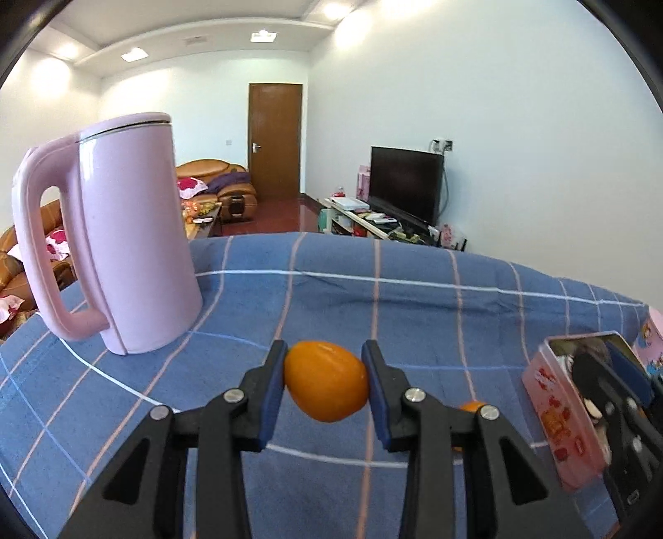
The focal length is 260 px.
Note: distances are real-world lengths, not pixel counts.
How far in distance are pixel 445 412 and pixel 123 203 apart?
0.766 feet

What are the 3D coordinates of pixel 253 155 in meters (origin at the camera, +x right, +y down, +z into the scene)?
(-1.145, -2.066, 3.621)

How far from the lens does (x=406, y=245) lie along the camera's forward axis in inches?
11.05

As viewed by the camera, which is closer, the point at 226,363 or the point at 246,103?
the point at 226,363

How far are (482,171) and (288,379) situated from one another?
1.502 metres

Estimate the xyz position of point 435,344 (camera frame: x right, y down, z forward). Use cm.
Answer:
(10.7, 5.9, 22.2)

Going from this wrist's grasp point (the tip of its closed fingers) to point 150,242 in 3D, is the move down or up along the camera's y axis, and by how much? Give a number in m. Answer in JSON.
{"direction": "up", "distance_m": 0.070}

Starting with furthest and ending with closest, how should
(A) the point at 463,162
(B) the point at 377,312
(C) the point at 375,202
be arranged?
1. (C) the point at 375,202
2. (A) the point at 463,162
3. (B) the point at 377,312

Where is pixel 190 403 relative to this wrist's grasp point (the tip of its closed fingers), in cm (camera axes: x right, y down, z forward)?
(-10.1, 5.6, 2.7)

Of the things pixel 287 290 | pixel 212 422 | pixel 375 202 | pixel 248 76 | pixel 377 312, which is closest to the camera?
pixel 212 422

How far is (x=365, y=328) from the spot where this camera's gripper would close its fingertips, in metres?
0.116

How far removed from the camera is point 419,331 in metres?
0.233

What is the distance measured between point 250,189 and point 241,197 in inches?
7.49

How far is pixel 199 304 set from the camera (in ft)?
0.863

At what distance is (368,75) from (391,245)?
8.392ft

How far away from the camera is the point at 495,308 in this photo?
231mm

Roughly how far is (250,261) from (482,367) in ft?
0.896

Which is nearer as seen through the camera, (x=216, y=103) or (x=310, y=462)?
(x=310, y=462)

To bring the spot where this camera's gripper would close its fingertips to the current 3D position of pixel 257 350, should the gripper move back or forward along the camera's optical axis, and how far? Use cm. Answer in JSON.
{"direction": "forward", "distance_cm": 8.6}

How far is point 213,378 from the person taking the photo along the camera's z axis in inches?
7.19

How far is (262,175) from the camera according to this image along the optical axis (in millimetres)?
3848

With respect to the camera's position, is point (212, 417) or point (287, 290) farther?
point (287, 290)

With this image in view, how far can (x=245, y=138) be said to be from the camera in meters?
3.447

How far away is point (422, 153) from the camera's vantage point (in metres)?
1.329

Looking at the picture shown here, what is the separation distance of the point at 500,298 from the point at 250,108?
433.1 centimetres

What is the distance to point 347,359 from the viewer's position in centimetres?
10.0

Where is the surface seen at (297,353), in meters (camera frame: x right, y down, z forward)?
(-0.011, 0.030, 0.104)
